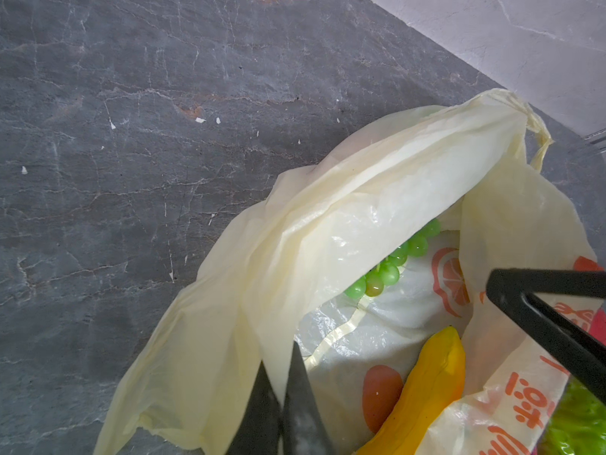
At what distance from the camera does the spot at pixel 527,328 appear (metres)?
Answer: 0.129 metres, roughly.
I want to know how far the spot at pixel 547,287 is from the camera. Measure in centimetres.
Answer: 12.4 centimetres or so.
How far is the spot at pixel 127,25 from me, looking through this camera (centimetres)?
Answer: 18.3 centimetres, roughly.
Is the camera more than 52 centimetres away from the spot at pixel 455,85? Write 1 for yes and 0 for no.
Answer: 0
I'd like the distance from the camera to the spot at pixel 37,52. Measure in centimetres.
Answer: Roughly 15.0 centimetres.
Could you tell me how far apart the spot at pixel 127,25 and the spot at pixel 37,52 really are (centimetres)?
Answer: I'd say 6.4 centimetres.
